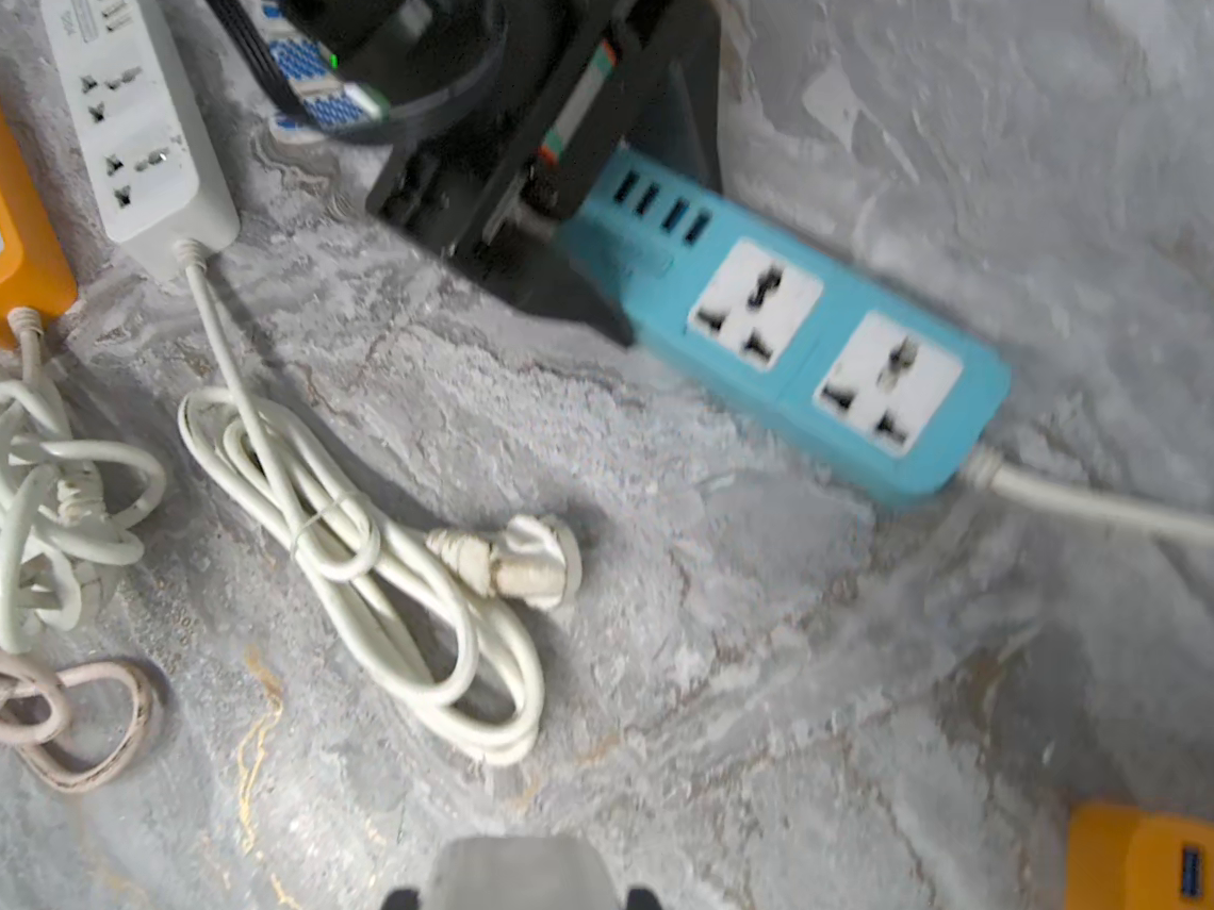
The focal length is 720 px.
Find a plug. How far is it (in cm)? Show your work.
Pixel: (150, 160)
Edges: (77, 138), (194, 97)
Span in pixels = √((194 - 77)² + (138 - 97)²) = 124 px
Real span ≈ 5.5 cm
Depth = focal length · real span / span in pixels = 720 · 5.5 / 124 = 31.9 cm
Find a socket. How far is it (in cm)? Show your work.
Pixel: (889, 382)
Edges: (856, 431), (920, 335)
Span in pixels = √((920 - 856)² + (431 - 335)²) = 115 px
Real span ≈ 3.6 cm
Depth = focal length · real span / span in pixels = 720 · 3.6 / 115 = 22.5 cm
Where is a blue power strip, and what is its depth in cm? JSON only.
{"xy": [655, 231], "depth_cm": 25.7}
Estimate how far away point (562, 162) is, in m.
0.206
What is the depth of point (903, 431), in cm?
23.1
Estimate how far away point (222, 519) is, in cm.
30.5
